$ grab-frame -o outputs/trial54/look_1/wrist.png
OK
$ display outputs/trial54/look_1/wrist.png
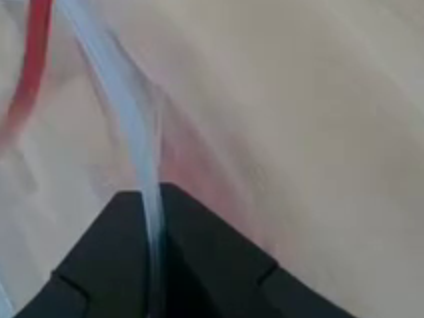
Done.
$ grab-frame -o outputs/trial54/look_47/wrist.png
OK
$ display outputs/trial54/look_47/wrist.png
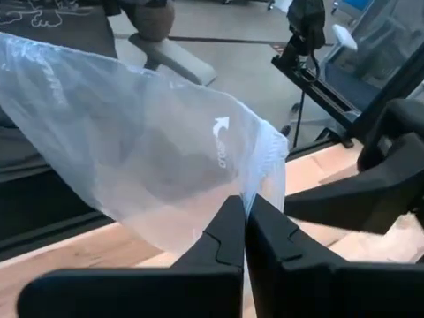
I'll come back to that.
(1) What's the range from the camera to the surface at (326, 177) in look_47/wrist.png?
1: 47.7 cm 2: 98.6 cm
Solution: 1
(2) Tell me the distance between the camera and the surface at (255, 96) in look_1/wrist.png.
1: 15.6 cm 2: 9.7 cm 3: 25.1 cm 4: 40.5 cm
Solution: 3
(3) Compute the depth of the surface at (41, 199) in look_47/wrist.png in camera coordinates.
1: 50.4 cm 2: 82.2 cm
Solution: 1
